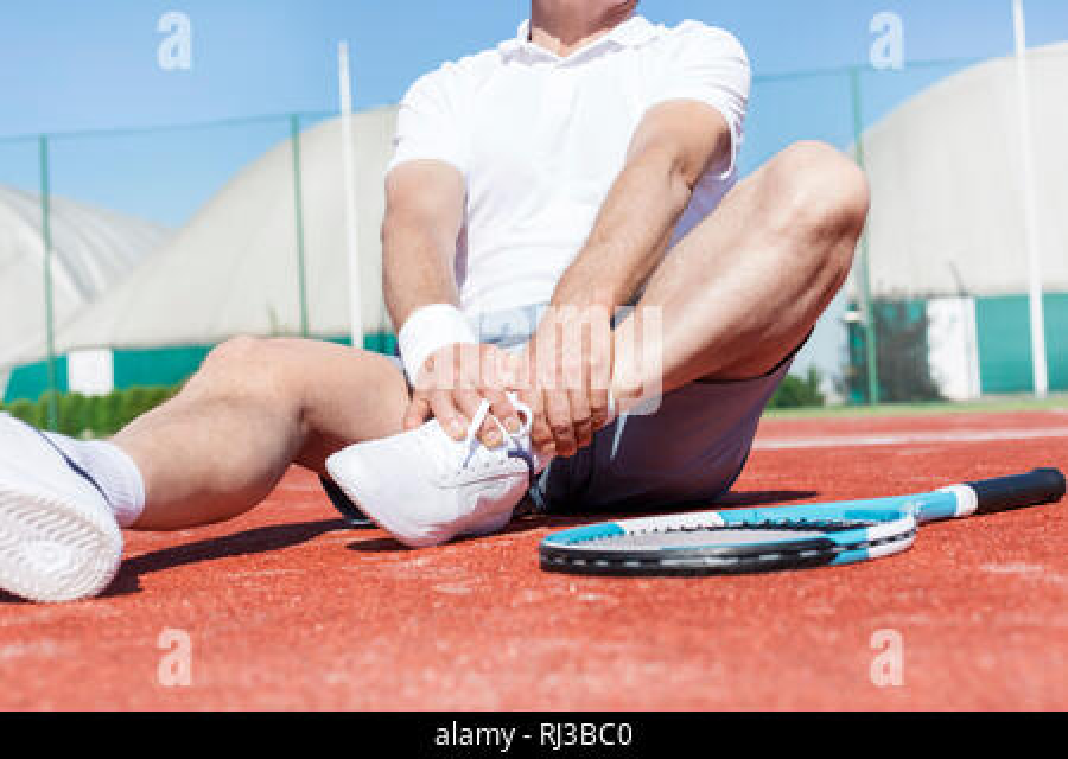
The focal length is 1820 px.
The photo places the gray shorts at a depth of 2.14 meters.
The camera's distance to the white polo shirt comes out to 2.22 meters.
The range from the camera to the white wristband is 1.95 meters.
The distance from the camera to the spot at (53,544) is 1.70 meters.
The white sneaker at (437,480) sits 1.88 meters from the camera.
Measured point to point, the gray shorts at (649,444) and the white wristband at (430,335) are 0.33 meters apart.
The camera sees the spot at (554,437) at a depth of 1.89 meters.
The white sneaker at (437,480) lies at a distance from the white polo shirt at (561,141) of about 0.54 meters.
